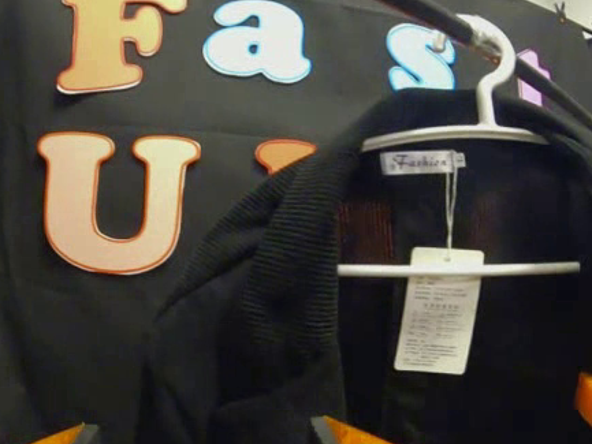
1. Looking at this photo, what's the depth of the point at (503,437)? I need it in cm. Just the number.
26.6
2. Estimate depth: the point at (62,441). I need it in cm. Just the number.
11.3
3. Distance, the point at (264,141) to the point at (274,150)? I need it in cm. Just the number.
3.4
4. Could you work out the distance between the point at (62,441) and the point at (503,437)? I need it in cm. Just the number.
30.0
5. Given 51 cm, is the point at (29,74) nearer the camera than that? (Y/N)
N
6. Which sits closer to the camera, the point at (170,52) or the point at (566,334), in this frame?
point at (566,334)
